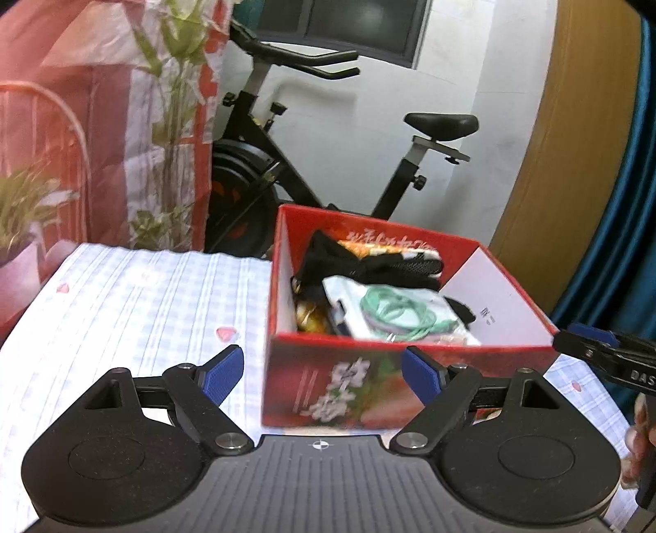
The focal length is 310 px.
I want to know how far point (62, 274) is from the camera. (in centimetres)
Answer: It's roughly 35.0cm from the lens.
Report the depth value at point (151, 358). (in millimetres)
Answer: It's 293mm away.
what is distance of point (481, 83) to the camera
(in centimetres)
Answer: 94.6cm from the camera.
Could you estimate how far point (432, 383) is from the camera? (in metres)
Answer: It's about 0.105m away.
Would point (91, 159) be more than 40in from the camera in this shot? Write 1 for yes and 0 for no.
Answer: 0
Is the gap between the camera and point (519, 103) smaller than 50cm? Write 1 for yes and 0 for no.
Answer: 0
